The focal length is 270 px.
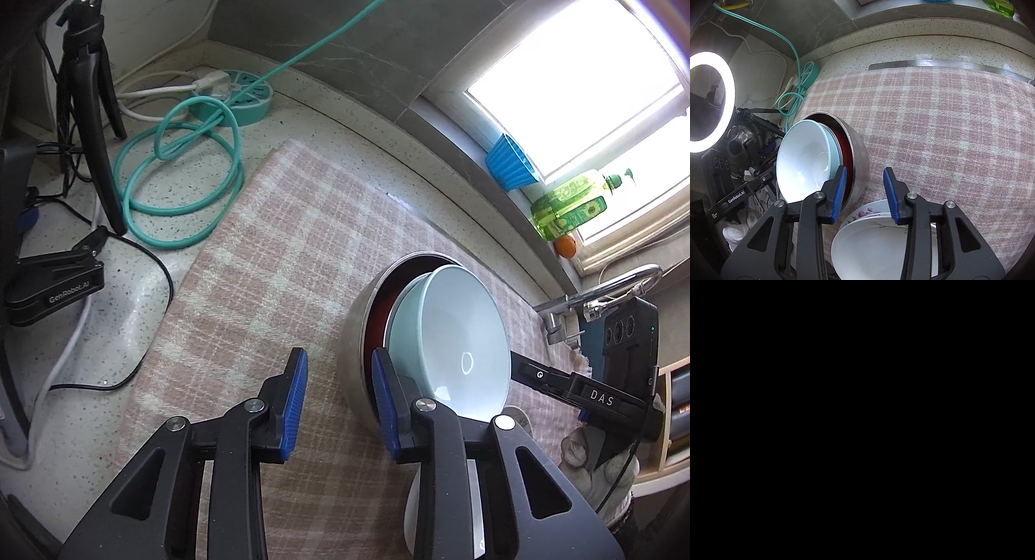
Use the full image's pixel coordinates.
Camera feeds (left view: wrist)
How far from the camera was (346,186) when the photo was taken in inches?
10.68

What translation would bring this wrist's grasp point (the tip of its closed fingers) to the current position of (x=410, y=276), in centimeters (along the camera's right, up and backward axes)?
(4.5, 4.1, -3.3)

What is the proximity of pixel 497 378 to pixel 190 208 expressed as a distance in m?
0.286

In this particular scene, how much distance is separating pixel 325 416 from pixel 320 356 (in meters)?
0.047

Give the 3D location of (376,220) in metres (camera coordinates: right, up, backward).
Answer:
(0.037, 0.069, -0.273)

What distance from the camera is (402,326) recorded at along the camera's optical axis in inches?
5.27

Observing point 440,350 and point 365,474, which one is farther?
point 365,474

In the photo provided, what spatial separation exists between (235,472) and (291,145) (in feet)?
0.915

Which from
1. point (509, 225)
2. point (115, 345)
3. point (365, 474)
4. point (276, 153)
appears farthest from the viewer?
point (509, 225)

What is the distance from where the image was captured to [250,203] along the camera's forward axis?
201mm

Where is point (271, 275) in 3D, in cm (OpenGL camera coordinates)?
(-5.2, 0.9, -19.8)

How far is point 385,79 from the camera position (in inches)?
11.51

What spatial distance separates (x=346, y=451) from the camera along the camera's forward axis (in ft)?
0.588

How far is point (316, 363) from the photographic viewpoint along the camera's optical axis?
19.3 cm

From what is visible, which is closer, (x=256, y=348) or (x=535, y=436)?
(x=256, y=348)

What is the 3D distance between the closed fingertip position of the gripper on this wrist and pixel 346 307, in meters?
0.092

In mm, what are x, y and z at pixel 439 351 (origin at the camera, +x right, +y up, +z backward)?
(59, -39, -148)

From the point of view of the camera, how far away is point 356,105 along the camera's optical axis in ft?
1.083

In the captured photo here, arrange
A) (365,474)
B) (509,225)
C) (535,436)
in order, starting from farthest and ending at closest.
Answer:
(509,225) > (535,436) > (365,474)

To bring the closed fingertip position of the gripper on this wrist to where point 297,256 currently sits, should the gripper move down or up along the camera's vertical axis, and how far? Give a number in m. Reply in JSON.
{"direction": "up", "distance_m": 0.059}

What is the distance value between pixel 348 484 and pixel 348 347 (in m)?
0.127

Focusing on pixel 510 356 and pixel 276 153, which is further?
pixel 276 153

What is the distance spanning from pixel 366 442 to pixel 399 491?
0.068m

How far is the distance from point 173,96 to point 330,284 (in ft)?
1.096

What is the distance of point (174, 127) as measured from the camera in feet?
0.733

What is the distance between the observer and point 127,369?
146 mm

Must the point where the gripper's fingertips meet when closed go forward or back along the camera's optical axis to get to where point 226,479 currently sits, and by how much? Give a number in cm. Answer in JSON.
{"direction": "back", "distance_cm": 8.6}
